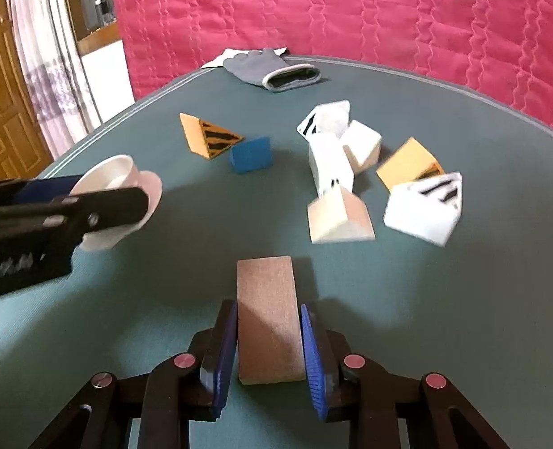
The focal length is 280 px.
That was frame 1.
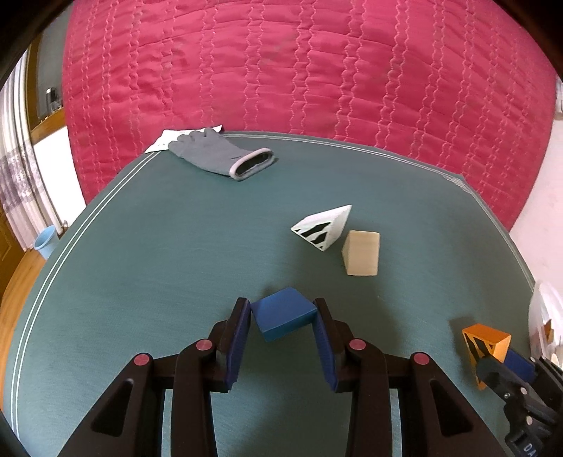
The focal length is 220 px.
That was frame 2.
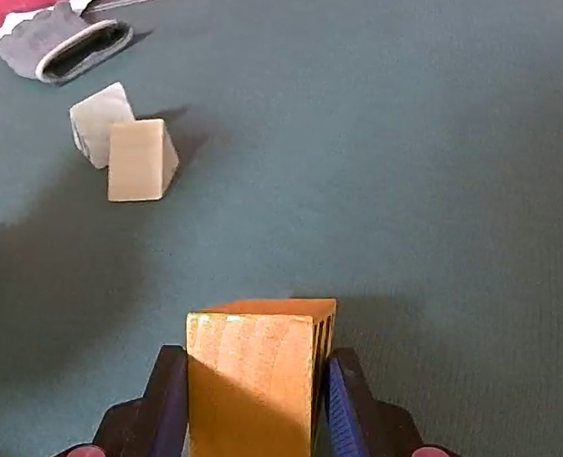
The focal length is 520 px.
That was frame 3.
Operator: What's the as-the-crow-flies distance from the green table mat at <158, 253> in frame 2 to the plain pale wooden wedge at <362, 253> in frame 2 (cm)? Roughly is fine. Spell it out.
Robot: nineteen centimetres
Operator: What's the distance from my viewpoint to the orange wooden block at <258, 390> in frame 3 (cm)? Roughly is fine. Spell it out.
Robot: eleven centimetres
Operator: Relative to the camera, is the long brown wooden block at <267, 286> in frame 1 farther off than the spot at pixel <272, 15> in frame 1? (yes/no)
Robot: no
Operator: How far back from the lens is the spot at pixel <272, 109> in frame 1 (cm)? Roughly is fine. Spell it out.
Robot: twenty-nine centimetres
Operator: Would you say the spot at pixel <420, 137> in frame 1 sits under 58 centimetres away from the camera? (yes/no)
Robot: yes
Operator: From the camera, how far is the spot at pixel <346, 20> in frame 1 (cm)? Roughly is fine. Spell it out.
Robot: thirty-nine centimetres
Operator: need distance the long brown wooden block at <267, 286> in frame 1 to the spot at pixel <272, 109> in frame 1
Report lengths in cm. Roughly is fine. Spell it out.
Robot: twenty-three centimetres
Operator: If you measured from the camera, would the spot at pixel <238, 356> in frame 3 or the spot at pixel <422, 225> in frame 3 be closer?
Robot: the spot at pixel <238, 356> in frame 3
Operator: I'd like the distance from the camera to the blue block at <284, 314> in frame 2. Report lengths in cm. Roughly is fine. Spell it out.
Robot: eleven centimetres
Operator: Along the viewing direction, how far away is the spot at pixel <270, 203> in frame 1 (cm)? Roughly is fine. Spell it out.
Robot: nineteen centimetres
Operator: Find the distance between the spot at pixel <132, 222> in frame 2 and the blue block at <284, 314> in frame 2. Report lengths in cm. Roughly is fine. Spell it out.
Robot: twenty-one centimetres
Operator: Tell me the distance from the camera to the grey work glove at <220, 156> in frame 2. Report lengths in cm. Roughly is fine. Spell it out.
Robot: twenty-nine centimetres
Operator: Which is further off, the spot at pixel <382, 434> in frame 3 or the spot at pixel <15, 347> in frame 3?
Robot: the spot at pixel <15, 347> in frame 3
